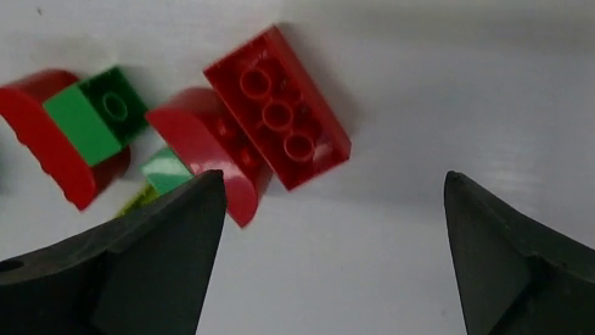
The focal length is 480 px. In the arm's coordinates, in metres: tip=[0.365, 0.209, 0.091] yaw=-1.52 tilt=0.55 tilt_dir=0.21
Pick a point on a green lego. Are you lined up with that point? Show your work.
Green lego: at (99, 112)
Spot straight below the gripper: (355, 113)
Offset right in the picture ≈ -0.102 m
Offset up in the picture ≈ 0.007 m
Picture right, in the arm's axes = (cos(yaw), sin(yaw)) = (cos(-1.52), sin(-1.52)) = (0.051, -0.999)
Picture up, in the arm's axes = (-sin(yaw), cos(yaw)) = (0.999, 0.051)
Move = offset right * picture right + offset up * picture up = -0.102 * (0.051, -0.999) + 0.007 * (0.999, 0.051) = (0.002, 0.102) m
New position = tip + move = (0.365, 0.209) + (0.002, 0.102) = (0.367, 0.311) m
Distance to move = sqrt(0.002^2 + 0.102^2) = 0.102 m
Lined up (within 0.02 m)? 0.102 >= 0.02, so no
